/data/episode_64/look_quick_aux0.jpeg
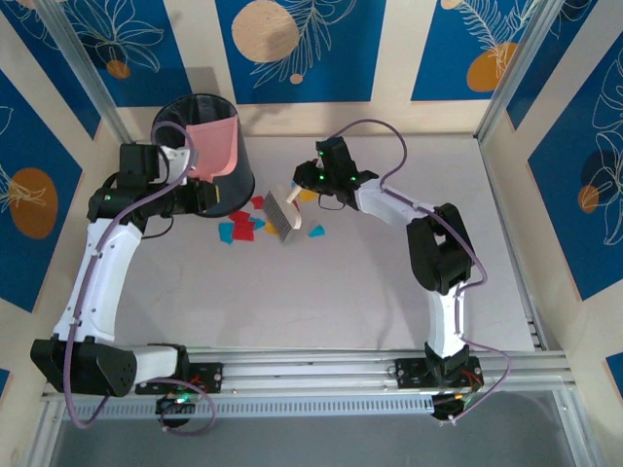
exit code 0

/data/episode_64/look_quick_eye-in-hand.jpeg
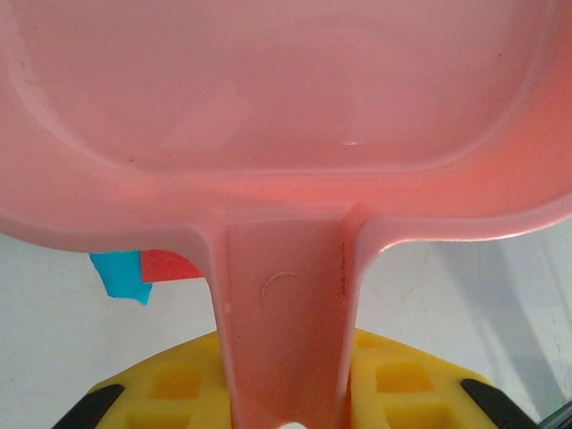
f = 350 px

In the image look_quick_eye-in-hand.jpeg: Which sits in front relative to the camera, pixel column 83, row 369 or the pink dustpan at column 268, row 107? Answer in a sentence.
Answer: Pretty sure it's the pink dustpan at column 268, row 107.
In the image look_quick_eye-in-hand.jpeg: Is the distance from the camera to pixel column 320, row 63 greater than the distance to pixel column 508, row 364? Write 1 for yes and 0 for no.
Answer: 0
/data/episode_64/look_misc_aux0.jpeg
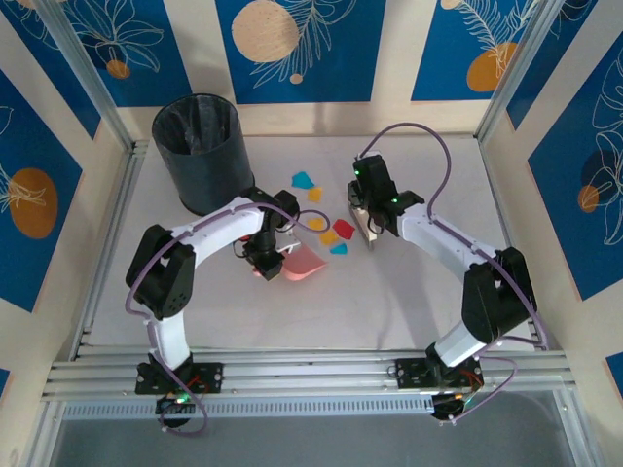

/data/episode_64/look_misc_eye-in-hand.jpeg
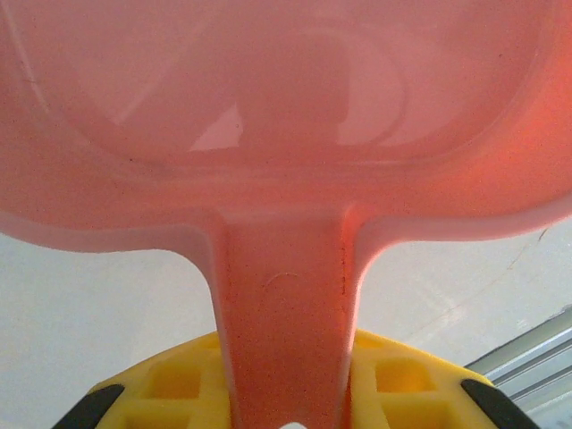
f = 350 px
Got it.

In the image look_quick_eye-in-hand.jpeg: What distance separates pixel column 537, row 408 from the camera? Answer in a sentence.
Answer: The camera is 499 millimeters from pixel column 537, row 408.
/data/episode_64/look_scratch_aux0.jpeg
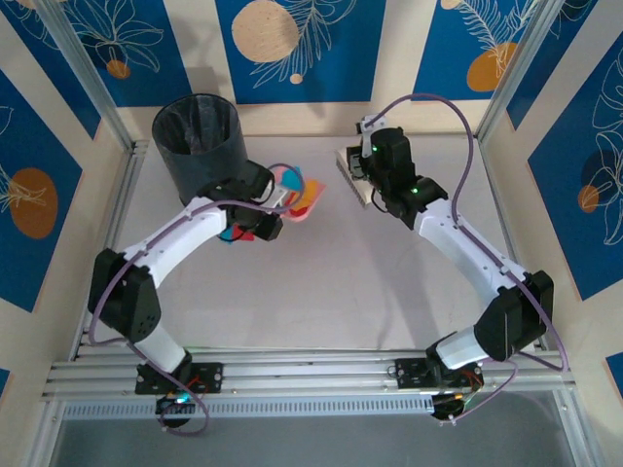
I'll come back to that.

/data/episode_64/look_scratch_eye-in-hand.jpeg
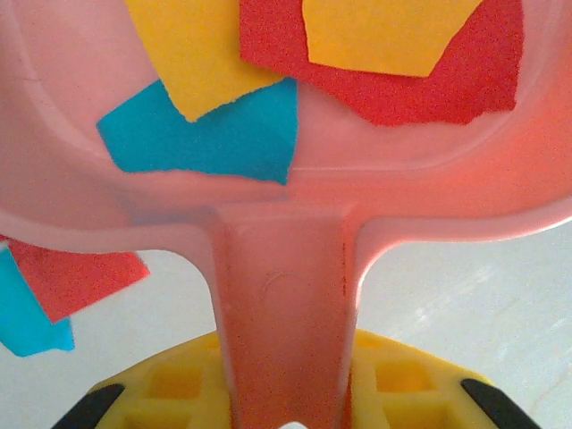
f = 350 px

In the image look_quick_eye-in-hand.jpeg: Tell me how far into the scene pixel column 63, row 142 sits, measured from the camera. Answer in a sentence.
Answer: That's 78 millimeters.
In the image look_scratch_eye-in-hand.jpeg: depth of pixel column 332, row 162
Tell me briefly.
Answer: Close to 81 millimeters.
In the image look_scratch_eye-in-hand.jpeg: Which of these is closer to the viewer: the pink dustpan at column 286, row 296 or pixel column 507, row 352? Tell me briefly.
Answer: The pink dustpan at column 286, row 296, it seems.
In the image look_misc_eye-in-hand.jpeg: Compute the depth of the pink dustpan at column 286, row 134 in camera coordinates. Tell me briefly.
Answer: Roughly 82 millimeters.
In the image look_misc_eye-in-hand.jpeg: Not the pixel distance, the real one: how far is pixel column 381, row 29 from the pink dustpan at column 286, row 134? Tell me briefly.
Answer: Around 31 millimeters, point to point.
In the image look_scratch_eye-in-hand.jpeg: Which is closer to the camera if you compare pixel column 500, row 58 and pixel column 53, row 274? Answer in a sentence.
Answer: Pretty sure it's pixel column 500, row 58.
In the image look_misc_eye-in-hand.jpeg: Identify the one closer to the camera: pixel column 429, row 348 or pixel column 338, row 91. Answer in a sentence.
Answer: Pixel column 338, row 91 sits closer.
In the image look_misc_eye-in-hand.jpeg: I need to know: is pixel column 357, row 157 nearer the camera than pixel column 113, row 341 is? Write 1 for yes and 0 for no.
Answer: 1
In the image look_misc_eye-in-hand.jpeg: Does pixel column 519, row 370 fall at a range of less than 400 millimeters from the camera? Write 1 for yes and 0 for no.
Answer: 1
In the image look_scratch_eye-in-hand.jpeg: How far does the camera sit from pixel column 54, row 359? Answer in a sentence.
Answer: Pixel column 54, row 359 sits about 218 millimeters away.
